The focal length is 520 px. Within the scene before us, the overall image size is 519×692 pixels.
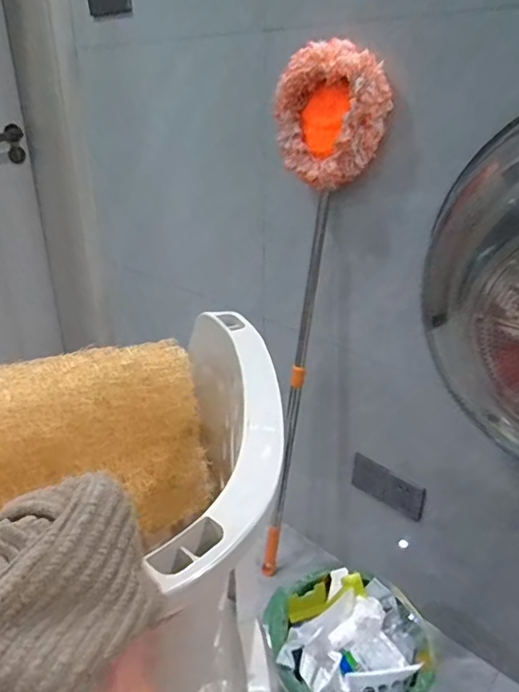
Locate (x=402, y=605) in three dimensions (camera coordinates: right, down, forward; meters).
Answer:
(0.253, 0.460, 0.927)

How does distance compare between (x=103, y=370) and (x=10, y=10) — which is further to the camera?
(x=10, y=10)

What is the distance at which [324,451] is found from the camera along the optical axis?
3.999ft

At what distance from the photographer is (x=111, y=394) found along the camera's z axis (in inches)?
11.21

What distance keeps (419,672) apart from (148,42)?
1343 mm

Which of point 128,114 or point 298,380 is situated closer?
point 298,380

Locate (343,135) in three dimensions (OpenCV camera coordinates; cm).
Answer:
(14.0, -35.2, 87.7)

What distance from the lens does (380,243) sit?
0.985 metres

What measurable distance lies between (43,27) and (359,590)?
59.23 inches

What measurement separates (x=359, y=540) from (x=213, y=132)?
973 millimetres

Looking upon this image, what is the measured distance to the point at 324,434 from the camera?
47.53 inches

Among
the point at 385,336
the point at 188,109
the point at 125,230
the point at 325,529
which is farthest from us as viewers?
the point at 125,230

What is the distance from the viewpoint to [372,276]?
3.337 ft

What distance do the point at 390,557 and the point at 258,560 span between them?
31.1cm

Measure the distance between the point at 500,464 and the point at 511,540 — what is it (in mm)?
178

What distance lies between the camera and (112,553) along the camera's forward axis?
0.426 ft

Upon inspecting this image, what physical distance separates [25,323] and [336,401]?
1.067 meters

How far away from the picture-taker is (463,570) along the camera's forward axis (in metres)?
1.090

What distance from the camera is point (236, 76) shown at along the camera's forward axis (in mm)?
1037

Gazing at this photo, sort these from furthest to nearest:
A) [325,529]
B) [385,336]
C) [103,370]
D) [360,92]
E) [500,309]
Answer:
[325,529] → [385,336] → [360,92] → [500,309] → [103,370]

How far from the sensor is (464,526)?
1.053 metres

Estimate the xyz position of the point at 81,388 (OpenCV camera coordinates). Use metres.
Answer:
(-0.096, 0.023, 0.282)

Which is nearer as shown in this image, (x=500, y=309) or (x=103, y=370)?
(x=103, y=370)
